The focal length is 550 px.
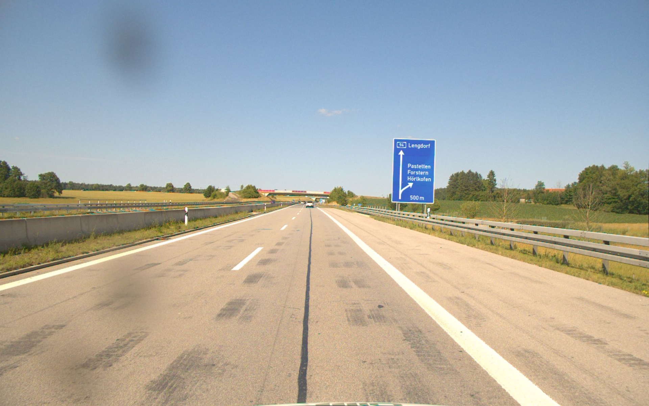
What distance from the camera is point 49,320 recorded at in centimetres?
713

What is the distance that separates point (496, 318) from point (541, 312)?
3.39 ft

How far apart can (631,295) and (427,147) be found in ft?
136

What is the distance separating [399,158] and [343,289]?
4093 centimetres

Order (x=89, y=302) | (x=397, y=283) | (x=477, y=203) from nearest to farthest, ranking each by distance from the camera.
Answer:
1. (x=89, y=302)
2. (x=397, y=283)
3. (x=477, y=203)

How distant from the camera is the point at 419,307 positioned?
8275mm

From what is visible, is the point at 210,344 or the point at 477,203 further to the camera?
the point at 477,203

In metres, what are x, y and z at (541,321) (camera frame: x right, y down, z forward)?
(2.80, 1.53, 7.23)

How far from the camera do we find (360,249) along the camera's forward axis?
18.1 metres

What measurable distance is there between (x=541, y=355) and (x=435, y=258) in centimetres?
980

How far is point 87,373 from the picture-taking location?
4958 mm

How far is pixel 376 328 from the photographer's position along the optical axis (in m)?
6.90

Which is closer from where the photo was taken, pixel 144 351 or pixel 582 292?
pixel 144 351

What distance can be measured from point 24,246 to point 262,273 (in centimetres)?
714

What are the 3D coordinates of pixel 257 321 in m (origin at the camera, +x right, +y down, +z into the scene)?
(-0.96, 1.53, 7.22)

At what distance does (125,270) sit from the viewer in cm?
1242

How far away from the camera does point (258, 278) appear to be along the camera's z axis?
36.6 feet

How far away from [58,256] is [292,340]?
33.5 ft

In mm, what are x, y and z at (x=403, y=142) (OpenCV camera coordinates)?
(6744, -5019, 50096)

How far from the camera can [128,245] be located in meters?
19.0

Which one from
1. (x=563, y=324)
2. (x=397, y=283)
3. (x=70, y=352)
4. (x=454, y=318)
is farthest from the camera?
(x=397, y=283)

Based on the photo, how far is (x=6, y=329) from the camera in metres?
6.58

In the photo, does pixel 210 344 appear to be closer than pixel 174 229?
Yes
